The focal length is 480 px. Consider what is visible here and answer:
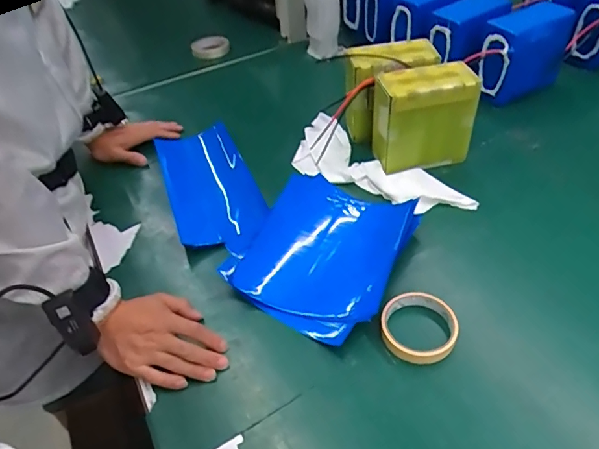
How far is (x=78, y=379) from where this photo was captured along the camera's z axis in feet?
2.322

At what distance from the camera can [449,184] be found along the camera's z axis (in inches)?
29.10

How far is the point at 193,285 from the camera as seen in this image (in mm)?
643

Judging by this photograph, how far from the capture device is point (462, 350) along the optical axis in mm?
551

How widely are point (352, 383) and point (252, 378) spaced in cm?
11.2

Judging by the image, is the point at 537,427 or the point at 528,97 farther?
the point at 528,97

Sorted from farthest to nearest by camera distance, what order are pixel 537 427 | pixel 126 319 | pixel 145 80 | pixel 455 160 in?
pixel 145 80 → pixel 455 160 → pixel 126 319 → pixel 537 427

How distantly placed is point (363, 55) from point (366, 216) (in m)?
0.275

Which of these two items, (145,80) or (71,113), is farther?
(145,80)

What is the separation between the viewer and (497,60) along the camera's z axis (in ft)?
2.782

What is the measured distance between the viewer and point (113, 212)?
0.786 meters

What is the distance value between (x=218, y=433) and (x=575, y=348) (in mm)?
407

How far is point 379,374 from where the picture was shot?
53.3cm

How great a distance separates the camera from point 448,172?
76.5cm

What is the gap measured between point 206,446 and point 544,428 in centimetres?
33.9

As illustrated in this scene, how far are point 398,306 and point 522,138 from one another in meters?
0.407

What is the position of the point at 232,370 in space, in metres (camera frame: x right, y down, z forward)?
(-0.077, 0.168, 0.545)

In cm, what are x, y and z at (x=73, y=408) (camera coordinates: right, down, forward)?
(-44.4, 36.2, 92.7)

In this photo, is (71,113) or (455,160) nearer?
(71,113)

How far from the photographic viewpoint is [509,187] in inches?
28.65

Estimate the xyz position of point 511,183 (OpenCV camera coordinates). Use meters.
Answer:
(0.320, -0.061, 0.730)

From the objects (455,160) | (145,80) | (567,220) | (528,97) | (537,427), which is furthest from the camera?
(145,80)

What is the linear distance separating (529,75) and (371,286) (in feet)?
1.713
